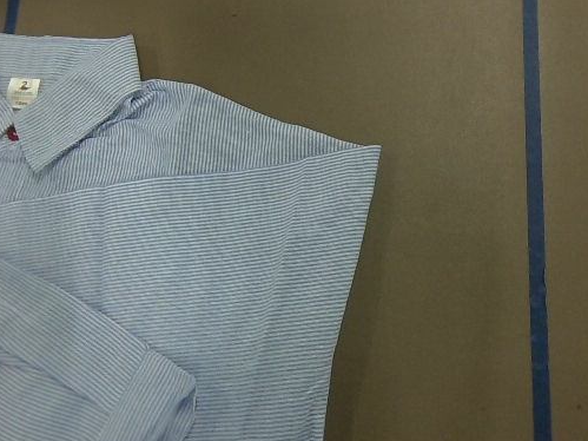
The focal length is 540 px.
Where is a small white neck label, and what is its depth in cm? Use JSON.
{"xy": [22, 87], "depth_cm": 42.0}
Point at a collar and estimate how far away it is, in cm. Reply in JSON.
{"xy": [91, 74], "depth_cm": 40.2}
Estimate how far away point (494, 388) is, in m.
0.325
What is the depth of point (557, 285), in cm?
33.5
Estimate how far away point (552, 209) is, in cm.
34.7
